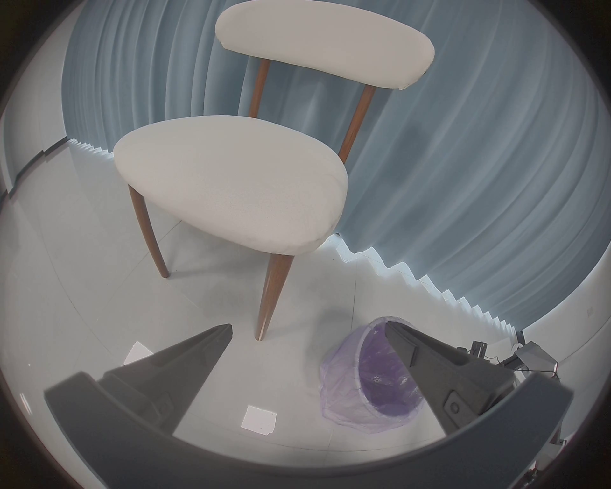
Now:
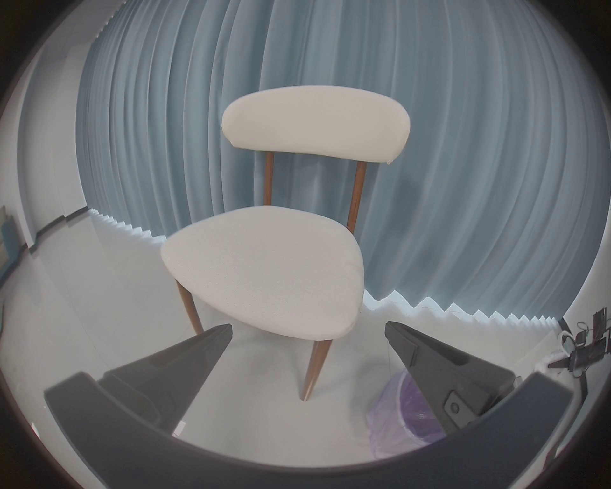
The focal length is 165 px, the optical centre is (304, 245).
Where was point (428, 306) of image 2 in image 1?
[401, 271]
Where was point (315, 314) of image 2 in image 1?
[268, 214]
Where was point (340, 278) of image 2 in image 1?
[314, 186]
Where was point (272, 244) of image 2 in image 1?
[241, 142]
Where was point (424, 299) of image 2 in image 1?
[400, 262]
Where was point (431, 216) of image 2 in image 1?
[431, 176]
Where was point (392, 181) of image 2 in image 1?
[399, 124]
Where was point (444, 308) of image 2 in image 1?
[416, 278]
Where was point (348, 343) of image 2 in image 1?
[315, 288]
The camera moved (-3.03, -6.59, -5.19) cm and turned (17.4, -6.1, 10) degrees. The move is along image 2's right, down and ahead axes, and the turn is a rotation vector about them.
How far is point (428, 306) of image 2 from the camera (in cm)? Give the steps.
Same point in image 1: (401, 271)
Lens distortion: too large to triangulate
Depth ≈ 75.9 cm
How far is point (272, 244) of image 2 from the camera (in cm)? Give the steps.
Same point in image 1: (241, 142)
Lens distortion: too large to triangulate
Depth ≈ 31.8 cm
